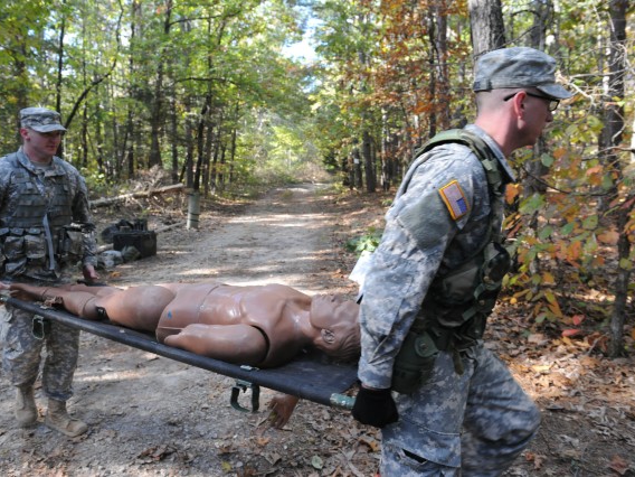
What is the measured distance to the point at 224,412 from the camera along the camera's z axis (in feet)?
11.5

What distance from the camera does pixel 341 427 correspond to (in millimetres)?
3371

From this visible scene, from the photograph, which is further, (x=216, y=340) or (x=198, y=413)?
(x=198, y=413)

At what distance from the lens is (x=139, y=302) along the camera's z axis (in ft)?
9.93

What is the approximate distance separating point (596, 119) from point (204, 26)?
1957 centimetres

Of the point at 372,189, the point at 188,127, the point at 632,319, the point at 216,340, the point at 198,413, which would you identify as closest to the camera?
the point at 216,340

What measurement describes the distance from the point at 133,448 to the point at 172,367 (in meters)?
1.26

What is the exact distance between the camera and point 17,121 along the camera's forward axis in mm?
10621

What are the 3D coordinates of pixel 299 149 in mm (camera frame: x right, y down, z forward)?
(-1762, -8396, 40558)

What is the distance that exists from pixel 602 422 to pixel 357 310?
2242 millimetres

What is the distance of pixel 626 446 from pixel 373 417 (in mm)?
2578

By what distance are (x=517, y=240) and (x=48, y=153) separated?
4071 mm

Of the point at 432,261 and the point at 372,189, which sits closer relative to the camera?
the point at 432,261

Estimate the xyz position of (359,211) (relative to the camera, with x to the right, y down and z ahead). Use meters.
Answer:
(1.55, -1.01, 16.00)

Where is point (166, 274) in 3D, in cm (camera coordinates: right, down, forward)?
(-261, 63, 731)

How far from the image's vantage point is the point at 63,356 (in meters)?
3.24

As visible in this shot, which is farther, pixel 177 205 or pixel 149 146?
pixel 149 146

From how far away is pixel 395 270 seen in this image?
1.56m

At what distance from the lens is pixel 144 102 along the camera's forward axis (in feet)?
51.9

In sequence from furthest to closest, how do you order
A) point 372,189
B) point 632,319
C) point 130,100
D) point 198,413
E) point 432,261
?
point 372,189 → point 130,100 → point 632,319 → point 198,413 → point 432,261

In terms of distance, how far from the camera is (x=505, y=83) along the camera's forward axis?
1.68 m

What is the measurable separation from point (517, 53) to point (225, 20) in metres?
17.7

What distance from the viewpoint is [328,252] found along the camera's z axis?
9537 mm
